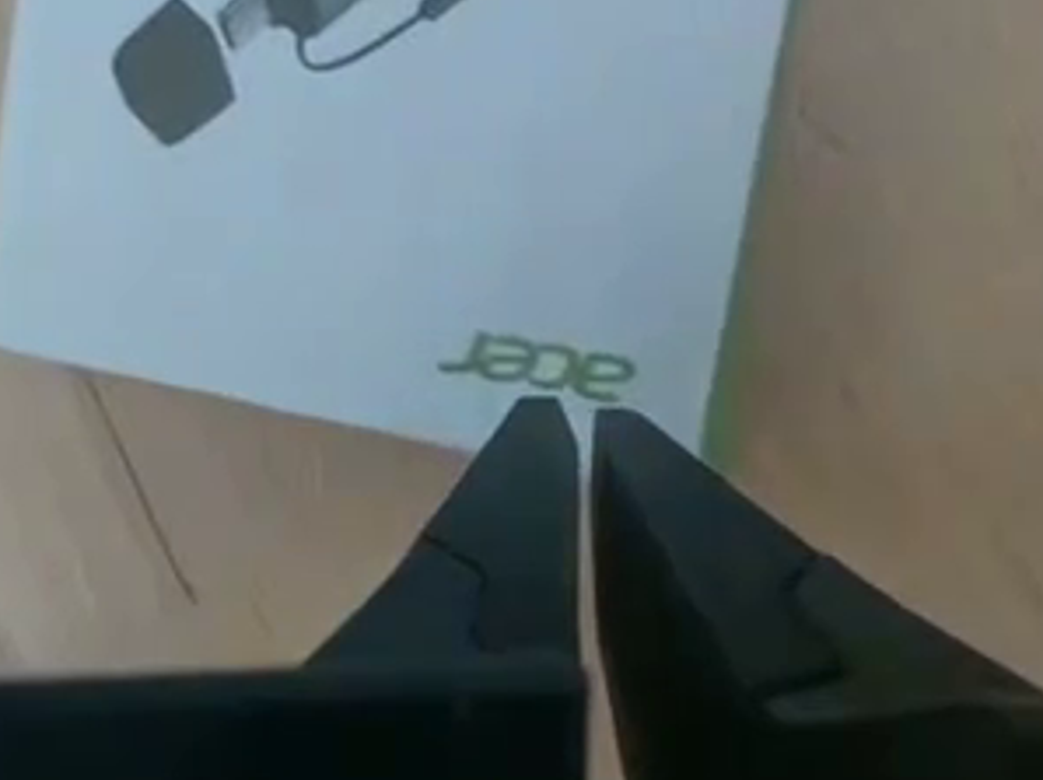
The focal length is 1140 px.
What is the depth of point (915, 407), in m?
0.13
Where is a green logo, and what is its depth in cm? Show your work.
Position in the image: (551, 369)
Opposite edges: (470, 353), (632, 383)
Apparent span = sqrt((632 - 470)**2 + (383 - 353)**2) = 165 px
True span ~ 1.7 cm
Depth = focal length * true span / apparent span = 1140 * 1.7 / 165 = 11.7 cm
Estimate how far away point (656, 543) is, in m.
0.08
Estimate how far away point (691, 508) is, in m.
0.08
